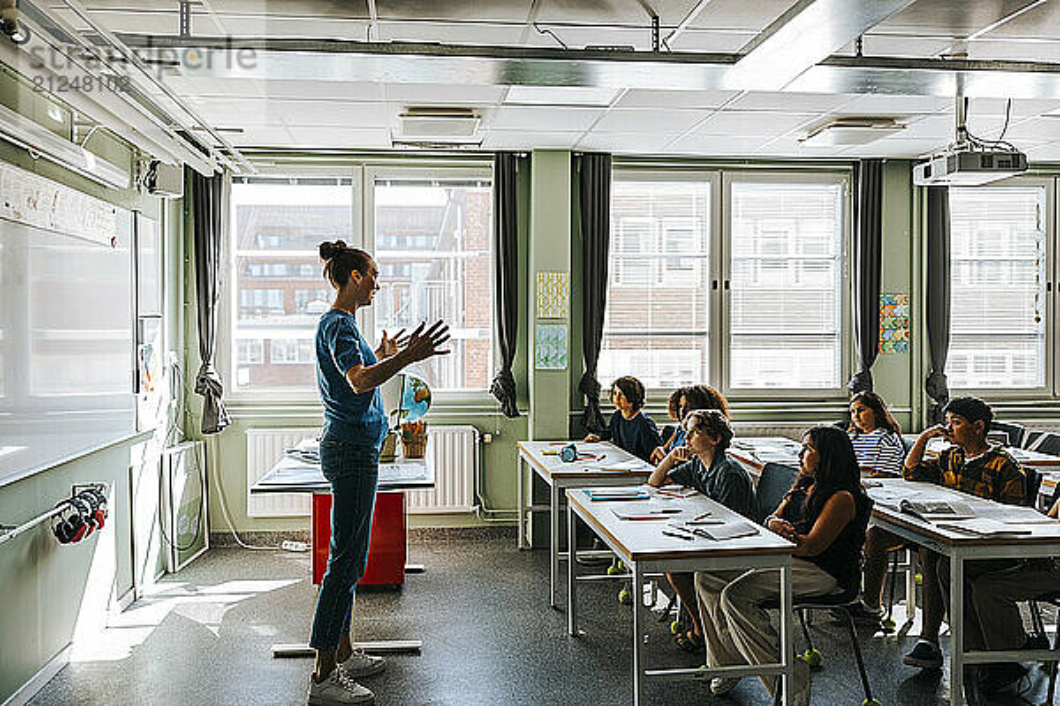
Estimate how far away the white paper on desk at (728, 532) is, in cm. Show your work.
Endpoints: (692, 533), (759, 530)
Physical span: about 24.4 cm
Span in the image = sqrt((759 - 692)^2 + (533 - 530)^2) = 67 px
Focal length: about 1040 px
Depth = focal length * physical span / span in the image = 1040 * 24.4 / 67 = 378.7 cm
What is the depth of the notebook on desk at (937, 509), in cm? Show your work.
Endpoints: (899, 510), (973, 511)
Physical span: about 29.0 cm
Span in the image = sqrt((973 - 899)^2 + (511 - 510)^2) = 74 px
Depth = focal length * physical span / span in the image = 1040 * 29.0 / 74 = 407.6 cm
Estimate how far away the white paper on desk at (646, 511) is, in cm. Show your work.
Endpoints: (611, 511), (682, 511)
Physical span: about 28.7 cm
Span in the image = 682 - 611 = 71 px
Depth = focal length * physical span / span in the image = 1040 * 28.7 / 71 = 420.4 cm
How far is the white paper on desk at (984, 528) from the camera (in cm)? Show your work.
Endpoints: (937, 527), (1026, 527)
Physical span: about 32.8 cm
Span in the image = 1026 - 937 = 89 px
Depth = focal length * physical span / span in the image = 1040 * 32.8 / 89 = 383.3 cm
